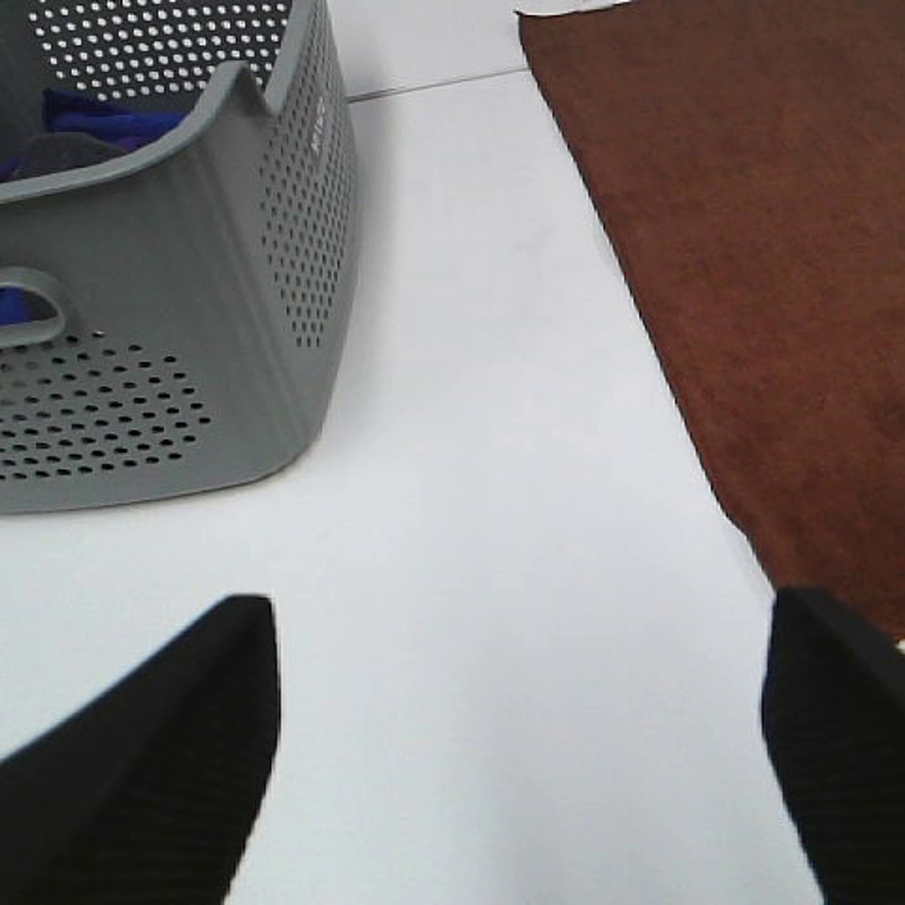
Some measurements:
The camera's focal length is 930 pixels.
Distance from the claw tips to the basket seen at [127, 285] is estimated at 0.287 metres.
